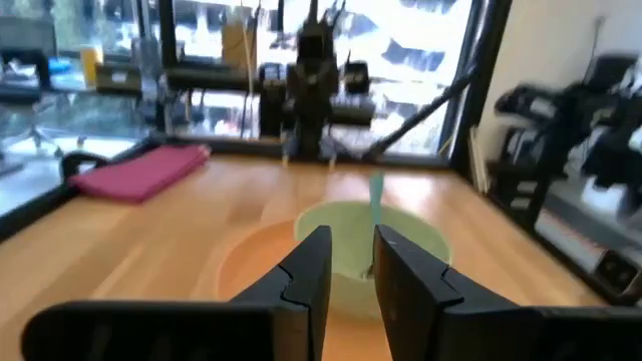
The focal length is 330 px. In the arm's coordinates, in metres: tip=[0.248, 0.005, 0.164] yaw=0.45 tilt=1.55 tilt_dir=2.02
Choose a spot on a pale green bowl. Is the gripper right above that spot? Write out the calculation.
Pale green bowl: at (346, 216)
Going straight down, the gripper lands: below the image
Gap right in the image ≈ 0.025 m
Gap up in the image ≈ 0.247 m
Image right, in the arm's axes = (cos(yaw), sin(yaw)) = (cos(0.45), sin(0.45)) = (0.900, 0.435)
Image up, in the arm's axes = (-sin(yaw), cos(yaw)) = (-0.435, 0.900)
Move = gap right × image right + gap up × image up = 0.025 × (0.900, 0.435) + 0.247 × (-0.435, 0.900) = (-0.085, 0.233) m
Goal = tip + move = (0.248, 0.005) + (-0.085, 0.233) = (0.163, 0.238) m
Distance to move = √((-0.085)² + 0.233²) = 0.248 m
Lined up (within 0.02 m)? 0.248 ≥ 0.02, so no
